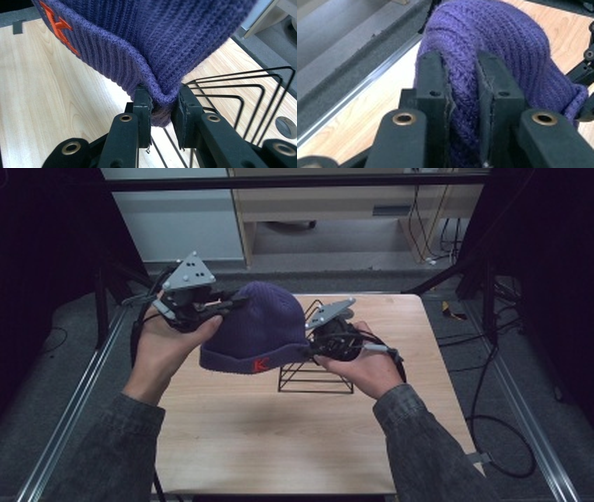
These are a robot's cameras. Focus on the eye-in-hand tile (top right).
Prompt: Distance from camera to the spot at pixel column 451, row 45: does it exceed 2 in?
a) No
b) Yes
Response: b

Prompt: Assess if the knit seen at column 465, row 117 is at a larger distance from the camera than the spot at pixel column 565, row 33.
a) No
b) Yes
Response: a

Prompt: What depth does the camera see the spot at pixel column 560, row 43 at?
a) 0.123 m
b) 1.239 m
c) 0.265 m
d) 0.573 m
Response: d

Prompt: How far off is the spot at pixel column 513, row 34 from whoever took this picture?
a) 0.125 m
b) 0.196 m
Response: a

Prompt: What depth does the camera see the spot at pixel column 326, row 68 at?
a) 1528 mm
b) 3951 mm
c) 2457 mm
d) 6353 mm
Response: a

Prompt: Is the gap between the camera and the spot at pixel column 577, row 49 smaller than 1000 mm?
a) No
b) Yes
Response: b

